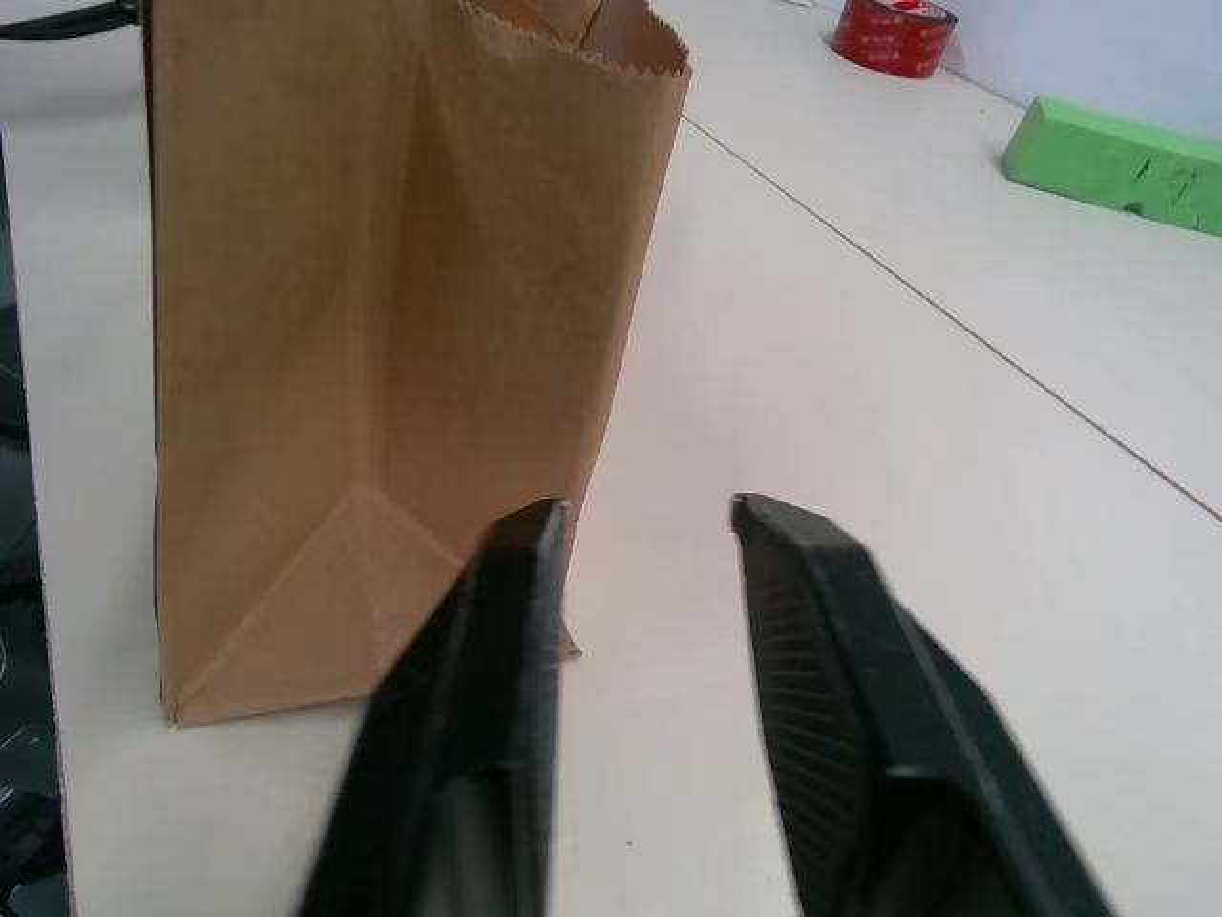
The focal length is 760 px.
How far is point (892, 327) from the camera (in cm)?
32.6
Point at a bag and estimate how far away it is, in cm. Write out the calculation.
Location: (405, 190)
Edges: (157, 362), (619, 362)
Size in pixels = 619 − 157 = 462 px
Actual size ≈ 7.6 cm
Depth = focal length × actual size / size in pixels = 760 × 7.6 / 462 = 12.5 cm
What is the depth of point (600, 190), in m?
0.12
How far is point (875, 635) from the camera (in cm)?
6.7
